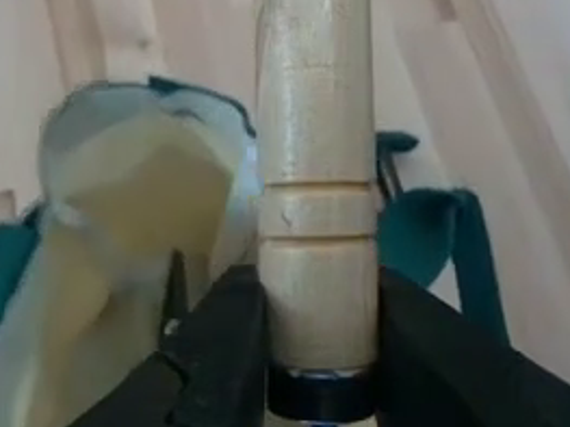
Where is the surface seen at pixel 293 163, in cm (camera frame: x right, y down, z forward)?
(0.1, -0.7, 9.4)

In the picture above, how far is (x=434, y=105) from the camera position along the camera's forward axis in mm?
396

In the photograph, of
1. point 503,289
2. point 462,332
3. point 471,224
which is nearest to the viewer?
point 462,332

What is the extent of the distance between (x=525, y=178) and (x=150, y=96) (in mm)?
246

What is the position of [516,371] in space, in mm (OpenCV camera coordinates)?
(24, 16, 74)

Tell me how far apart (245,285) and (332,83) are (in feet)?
0.10

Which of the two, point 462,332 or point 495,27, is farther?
point 495,27

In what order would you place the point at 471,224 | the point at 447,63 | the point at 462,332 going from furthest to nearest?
the point at 447,63, the point at 471,224, the point at 462,332

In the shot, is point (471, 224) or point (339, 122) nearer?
point (339, 122)

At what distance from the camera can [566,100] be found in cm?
41.0

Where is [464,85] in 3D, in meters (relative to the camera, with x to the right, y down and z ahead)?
(0.103, -0.074, 0.404)

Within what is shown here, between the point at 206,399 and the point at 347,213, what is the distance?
3.6cm

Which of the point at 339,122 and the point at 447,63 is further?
the point at 447,63

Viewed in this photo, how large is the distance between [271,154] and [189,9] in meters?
0.33

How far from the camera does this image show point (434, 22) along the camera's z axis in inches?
16.46

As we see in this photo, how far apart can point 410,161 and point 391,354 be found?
30.1 cm

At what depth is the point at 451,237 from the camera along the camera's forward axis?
0.20 meters

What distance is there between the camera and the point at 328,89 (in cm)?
9.4

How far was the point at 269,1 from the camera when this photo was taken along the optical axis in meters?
0.10

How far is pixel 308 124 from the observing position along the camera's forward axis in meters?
0.09

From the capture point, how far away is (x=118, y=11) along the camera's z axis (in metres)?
0.39

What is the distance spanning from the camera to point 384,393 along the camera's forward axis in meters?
0.09
